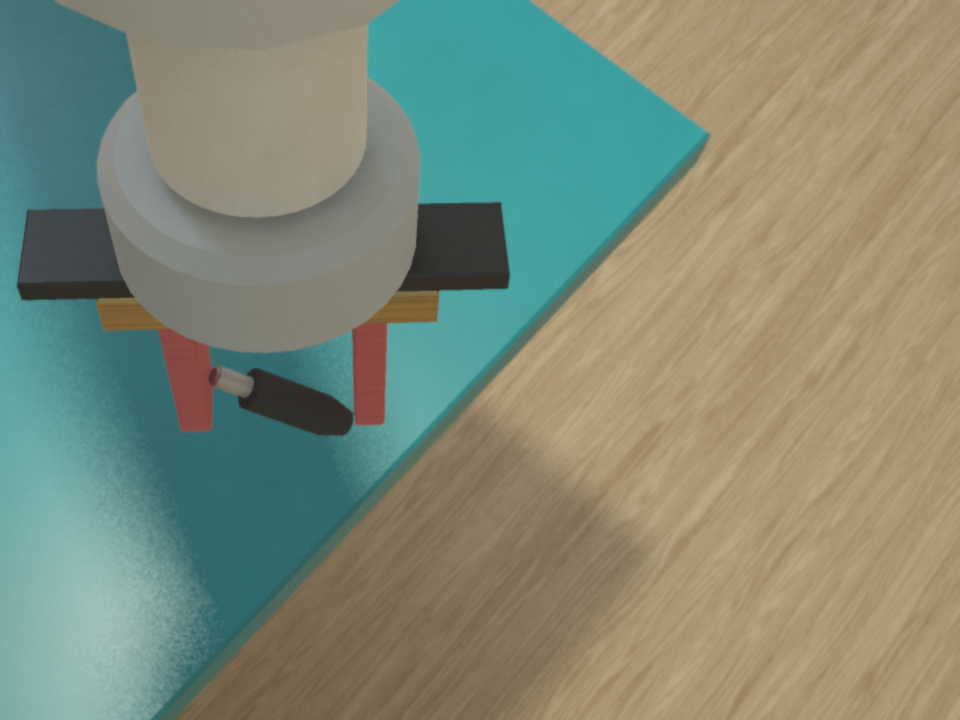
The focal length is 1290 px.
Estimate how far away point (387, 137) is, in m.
0.258
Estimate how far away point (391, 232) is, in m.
0.250
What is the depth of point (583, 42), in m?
0.634
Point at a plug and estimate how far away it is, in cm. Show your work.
Location: (285, 401)
Edges: (273, 419), (288, 379)
Apparent size = sqrt((288 - 273)^2 + (419 - 379)^2) = 43 px
Real size ≈ 1.1 cm
Distance from the camera = focal length * real size / apparent size = 1290 * 1.1 / 43 = 33.0 cm
